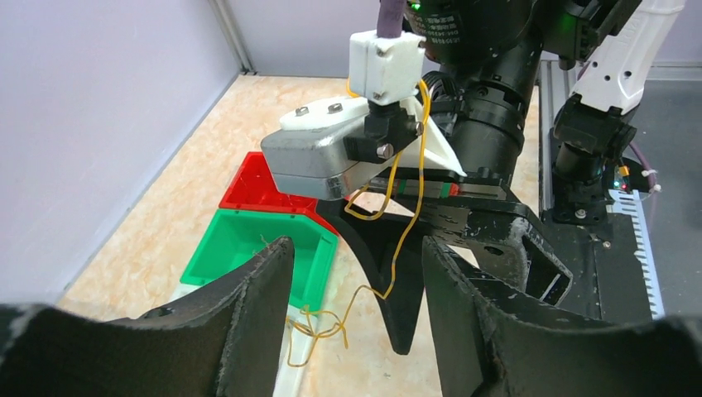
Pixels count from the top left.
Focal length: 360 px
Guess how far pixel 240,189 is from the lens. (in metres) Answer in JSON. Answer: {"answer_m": 0.566}
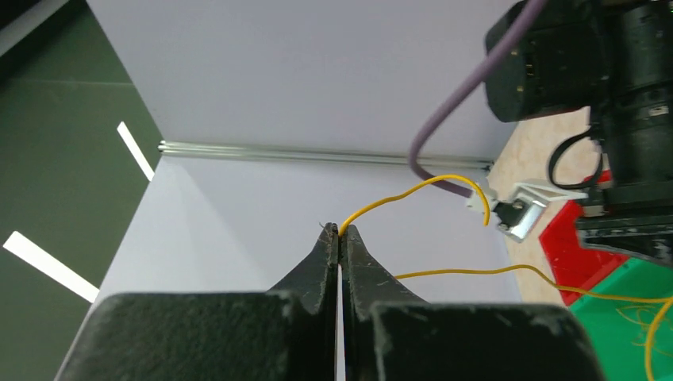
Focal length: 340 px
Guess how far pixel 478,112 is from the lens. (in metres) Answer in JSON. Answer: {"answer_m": 0.864}
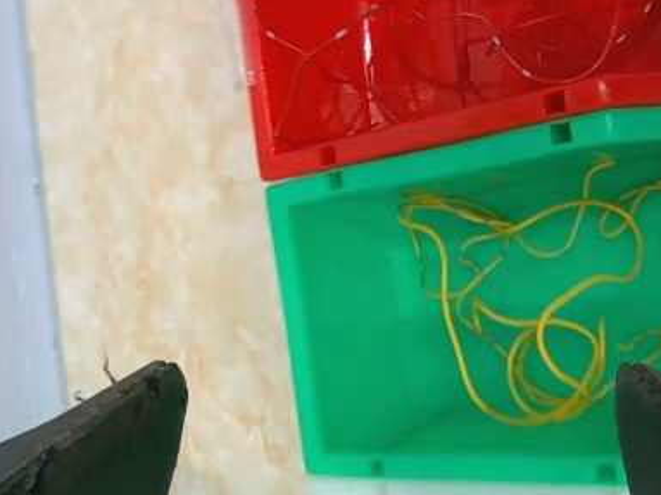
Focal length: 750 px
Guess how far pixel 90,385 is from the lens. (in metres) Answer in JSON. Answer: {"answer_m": 0.500}
